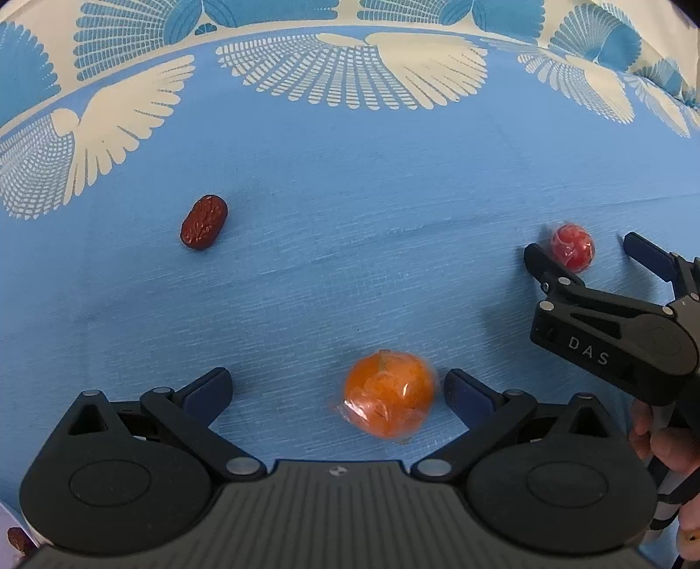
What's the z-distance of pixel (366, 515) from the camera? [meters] 0.048m
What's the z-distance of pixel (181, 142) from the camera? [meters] 0.199m
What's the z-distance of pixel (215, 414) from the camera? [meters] 0.114m
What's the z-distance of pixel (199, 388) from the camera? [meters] 0.105m
